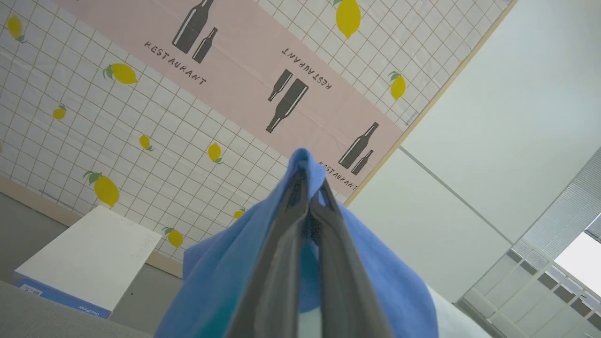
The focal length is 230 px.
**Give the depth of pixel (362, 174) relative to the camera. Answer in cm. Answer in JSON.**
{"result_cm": 83.0}

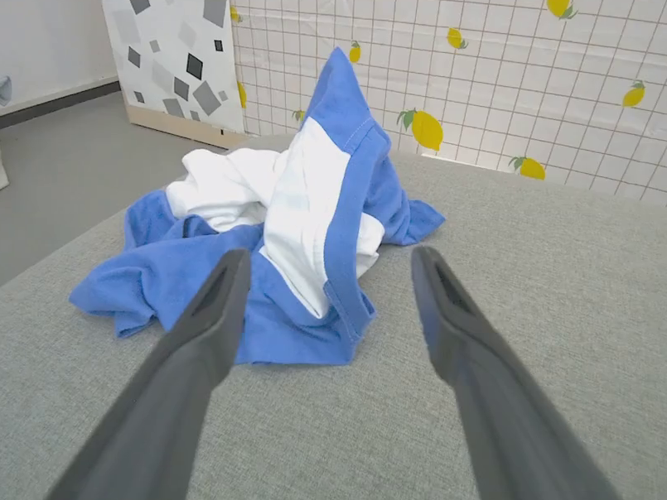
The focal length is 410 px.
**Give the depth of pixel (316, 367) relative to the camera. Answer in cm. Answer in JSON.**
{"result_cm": 25.1}

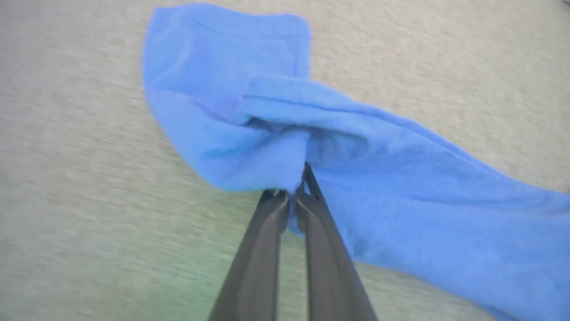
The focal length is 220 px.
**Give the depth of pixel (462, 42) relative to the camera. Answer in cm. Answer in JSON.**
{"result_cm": 16.2}

